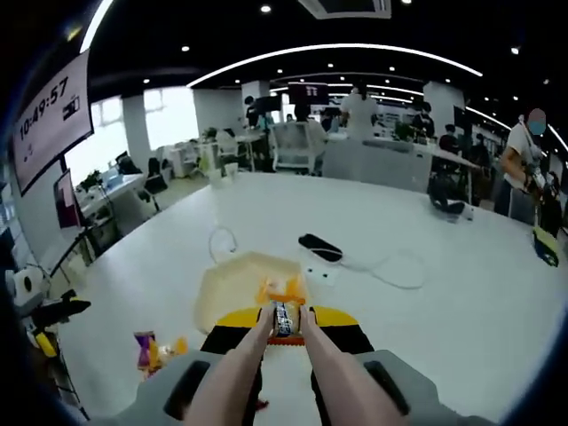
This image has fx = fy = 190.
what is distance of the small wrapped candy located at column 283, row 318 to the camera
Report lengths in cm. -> 10.2 centimeters
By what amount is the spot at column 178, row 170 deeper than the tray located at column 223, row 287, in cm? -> 363.9 centimeters
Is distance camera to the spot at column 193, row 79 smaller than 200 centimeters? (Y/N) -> N
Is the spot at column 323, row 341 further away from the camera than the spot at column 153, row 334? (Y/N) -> N
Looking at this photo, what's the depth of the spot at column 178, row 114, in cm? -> 399.5 centimeters
